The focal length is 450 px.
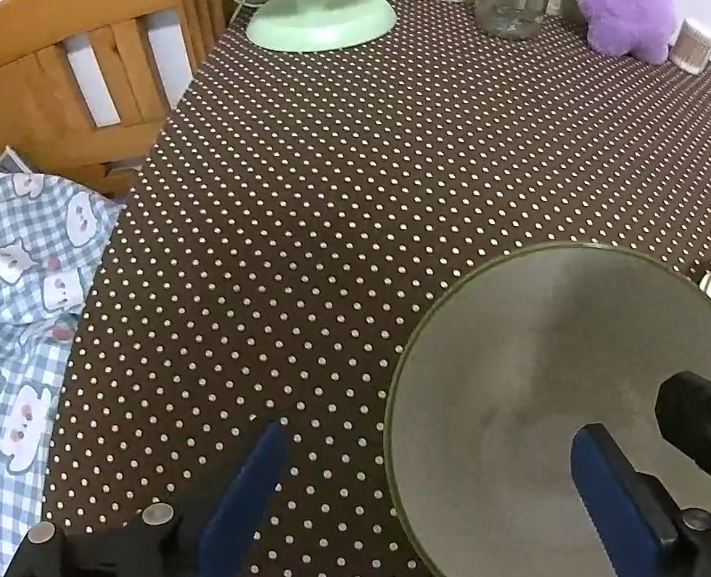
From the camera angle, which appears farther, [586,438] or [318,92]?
[318,92]

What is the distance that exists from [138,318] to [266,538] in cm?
15.2

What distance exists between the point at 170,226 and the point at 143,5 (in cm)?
44.0

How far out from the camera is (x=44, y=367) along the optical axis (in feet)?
1.386

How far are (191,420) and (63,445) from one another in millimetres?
91

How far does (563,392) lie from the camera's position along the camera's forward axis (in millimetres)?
154

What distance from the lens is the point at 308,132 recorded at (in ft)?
1.131

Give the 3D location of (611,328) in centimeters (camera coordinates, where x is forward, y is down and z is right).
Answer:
(14.5, 1.5, 9.4)

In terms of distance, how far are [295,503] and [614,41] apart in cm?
57.2

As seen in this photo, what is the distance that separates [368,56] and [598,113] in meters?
0.238

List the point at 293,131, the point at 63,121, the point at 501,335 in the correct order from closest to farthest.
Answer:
the point at 501,335, the point at 293,131, the point at 63,121

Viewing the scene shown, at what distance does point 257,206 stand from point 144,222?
8.9 centimetres

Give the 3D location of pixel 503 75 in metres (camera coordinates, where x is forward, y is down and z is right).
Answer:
(0.391, -0.215, 0.140)

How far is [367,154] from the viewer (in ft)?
1.073

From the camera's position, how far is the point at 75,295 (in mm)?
539

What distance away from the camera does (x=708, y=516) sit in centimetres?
5.6

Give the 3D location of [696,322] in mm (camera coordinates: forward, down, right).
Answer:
(124, 11, 120)

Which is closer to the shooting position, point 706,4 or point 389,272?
point 389,272

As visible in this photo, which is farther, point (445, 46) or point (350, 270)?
point (445, 46)

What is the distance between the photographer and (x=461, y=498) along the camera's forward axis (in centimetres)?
12.9

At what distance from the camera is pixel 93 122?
0.676 metres

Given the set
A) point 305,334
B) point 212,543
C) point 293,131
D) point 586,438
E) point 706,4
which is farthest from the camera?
point 706,4

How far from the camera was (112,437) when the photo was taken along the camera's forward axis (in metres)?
0.217
